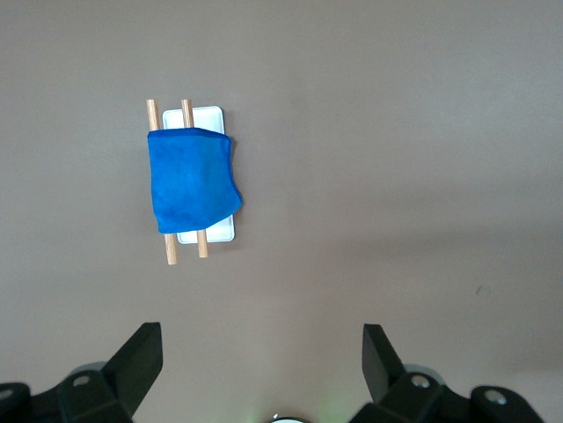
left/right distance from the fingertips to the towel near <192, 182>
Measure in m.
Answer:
left 0.126
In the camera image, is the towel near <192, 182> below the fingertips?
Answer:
no
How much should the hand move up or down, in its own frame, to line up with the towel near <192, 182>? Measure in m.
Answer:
up 0.080
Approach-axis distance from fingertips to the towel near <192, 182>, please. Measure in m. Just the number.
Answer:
0.348
